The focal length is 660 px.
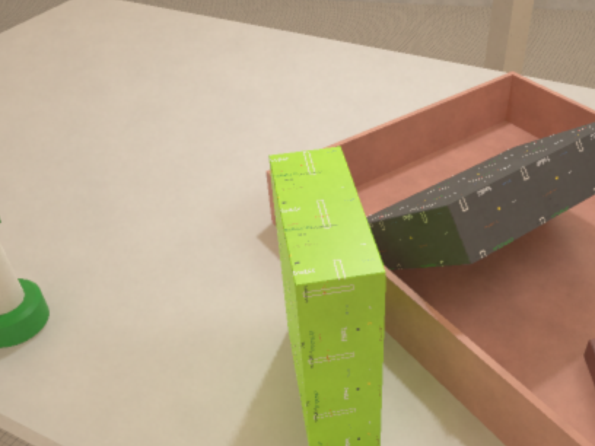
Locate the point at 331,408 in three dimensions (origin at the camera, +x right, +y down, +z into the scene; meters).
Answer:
(0.027, 0.143, 0.500)

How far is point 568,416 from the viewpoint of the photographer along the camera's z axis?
0.557 meters

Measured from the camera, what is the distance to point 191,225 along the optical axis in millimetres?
808

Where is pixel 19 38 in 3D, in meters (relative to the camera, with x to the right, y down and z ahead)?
(-0.514, -0.342, 1.282)

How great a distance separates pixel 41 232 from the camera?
32.13 inches

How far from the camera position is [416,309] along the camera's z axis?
584 mm

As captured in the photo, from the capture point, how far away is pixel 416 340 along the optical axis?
1.988ft

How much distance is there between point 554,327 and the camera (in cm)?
63.7

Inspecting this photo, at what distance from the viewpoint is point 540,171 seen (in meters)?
0.578

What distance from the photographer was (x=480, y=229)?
54.7 cm
